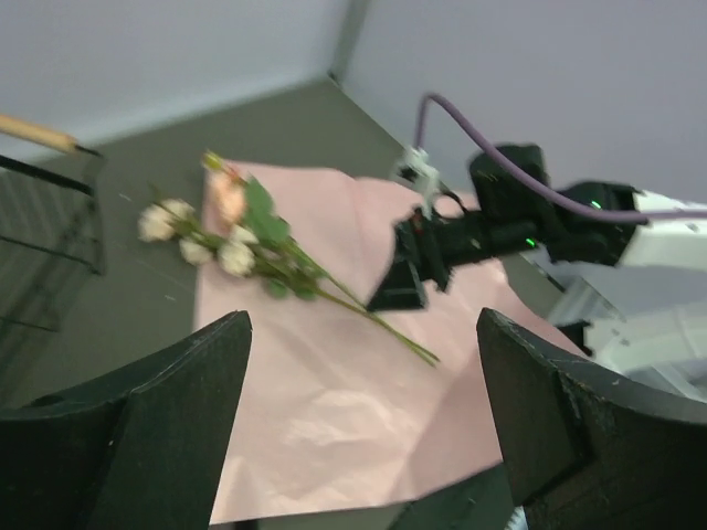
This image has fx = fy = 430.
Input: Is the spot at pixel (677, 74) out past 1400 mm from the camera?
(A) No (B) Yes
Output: A
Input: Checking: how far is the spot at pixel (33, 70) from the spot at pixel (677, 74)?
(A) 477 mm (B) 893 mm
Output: B
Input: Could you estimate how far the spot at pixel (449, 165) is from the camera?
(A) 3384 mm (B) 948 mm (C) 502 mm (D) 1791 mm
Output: B
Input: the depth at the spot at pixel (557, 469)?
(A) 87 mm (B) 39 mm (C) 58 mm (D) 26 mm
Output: A
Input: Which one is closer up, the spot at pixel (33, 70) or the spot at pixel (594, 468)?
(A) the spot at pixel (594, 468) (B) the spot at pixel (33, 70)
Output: A
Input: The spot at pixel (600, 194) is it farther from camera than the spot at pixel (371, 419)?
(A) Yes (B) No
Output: B
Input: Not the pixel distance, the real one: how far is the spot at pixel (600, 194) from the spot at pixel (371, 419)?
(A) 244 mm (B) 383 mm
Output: B
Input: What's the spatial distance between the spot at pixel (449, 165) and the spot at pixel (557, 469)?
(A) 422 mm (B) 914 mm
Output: B
